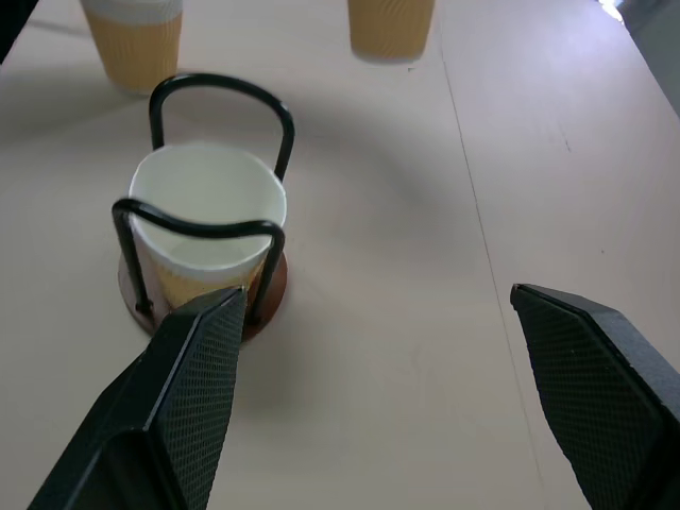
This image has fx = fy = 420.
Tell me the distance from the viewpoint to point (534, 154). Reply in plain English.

The z-distance from the camera to point (534, 154) is 46.5cm.

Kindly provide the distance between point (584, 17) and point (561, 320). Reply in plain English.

The direct distance between point (584, 17) and point (561, 320) works out to 83.1cm.

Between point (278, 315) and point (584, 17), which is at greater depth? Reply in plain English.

Ranking point (278, 315) and point (584, 17) by depth, the farther comes out as point (584, 17).

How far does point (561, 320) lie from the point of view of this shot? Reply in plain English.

Judging by eye, point (561, 320) is 8.1cm from the camera.

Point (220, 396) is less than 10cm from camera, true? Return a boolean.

true

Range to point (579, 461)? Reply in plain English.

The depth of point (579, 461) is 7.6cm.

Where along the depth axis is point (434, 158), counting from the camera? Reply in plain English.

The range from the camera to point (434, 158) is 40.6cm.

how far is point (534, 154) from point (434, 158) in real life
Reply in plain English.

The segment joining point (434, 158) and point (534, 154) has a length of 14.2cm.

